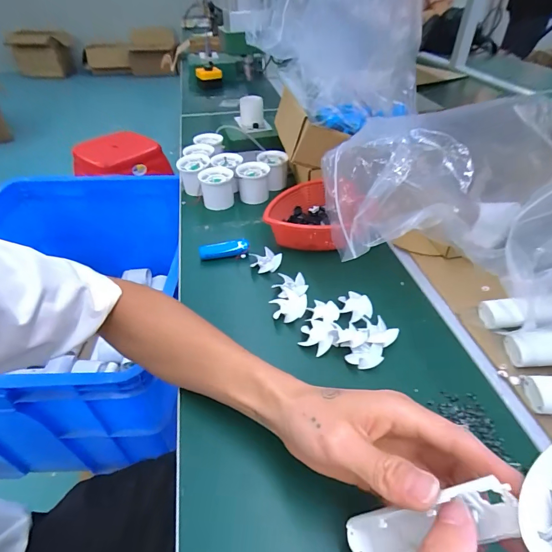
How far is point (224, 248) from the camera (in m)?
0.497
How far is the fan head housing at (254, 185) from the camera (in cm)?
62.4
